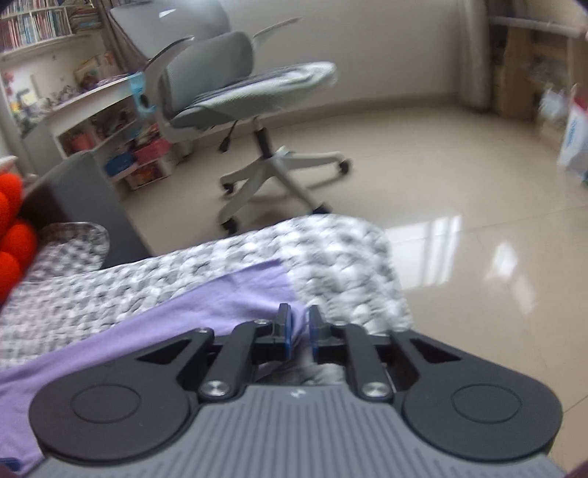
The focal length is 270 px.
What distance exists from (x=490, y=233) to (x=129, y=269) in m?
0.901

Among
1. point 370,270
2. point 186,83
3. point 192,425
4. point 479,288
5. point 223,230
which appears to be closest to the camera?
point 192,425

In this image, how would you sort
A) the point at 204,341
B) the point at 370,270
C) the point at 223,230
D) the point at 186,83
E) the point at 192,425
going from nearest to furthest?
the point at 192,425, the point at 204,341, the point at 370,270, the point at 186,83, the point at 223,230

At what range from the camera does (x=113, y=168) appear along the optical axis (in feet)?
4.905

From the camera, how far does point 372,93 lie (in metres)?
1.604

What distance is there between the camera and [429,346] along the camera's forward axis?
7.1 cm

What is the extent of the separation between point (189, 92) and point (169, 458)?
0.979 m

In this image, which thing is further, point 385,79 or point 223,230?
point 385,79

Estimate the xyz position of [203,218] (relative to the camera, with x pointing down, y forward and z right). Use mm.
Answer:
(-105, 1102, -383)

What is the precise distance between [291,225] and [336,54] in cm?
168.2

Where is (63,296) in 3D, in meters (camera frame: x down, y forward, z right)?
(0.075, 0.280, -0.330)

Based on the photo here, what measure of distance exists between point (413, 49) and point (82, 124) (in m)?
2.116

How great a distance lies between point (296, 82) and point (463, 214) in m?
0.659

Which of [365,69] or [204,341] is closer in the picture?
[204,341]

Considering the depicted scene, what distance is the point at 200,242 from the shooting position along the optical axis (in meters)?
0.986

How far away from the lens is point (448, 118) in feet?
4.557

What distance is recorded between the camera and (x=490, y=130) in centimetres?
120.0

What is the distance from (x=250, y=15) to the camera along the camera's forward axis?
4.132 feet

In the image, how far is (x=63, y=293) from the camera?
0.943ft

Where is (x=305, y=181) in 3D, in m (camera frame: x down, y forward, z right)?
(-0.264, 1.134, 0.045)

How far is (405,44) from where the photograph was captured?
4.376ft

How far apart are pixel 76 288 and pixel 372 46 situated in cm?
190.7

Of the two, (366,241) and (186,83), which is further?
(186,83)
